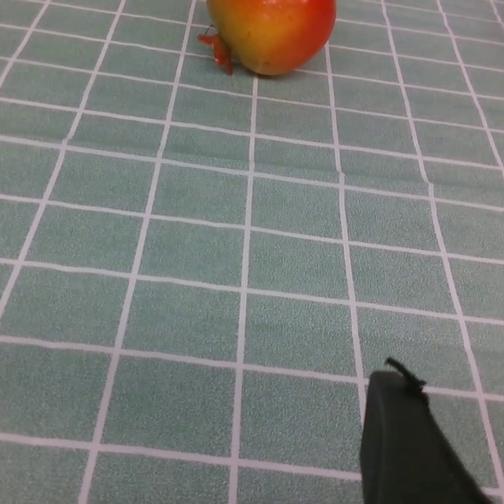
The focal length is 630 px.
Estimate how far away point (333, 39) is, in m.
0.452
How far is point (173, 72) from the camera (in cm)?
39.3
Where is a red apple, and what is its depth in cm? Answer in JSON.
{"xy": [273, 31], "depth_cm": 36.2}
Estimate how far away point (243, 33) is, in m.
0.368
